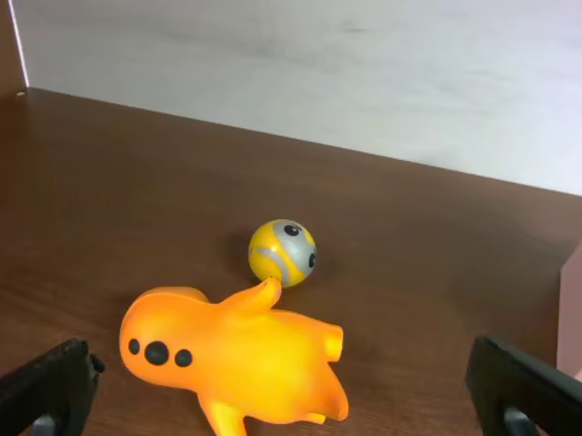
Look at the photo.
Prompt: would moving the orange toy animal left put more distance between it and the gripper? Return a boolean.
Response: True

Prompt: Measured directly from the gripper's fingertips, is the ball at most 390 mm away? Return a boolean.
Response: True

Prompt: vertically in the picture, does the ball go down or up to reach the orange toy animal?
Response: Down

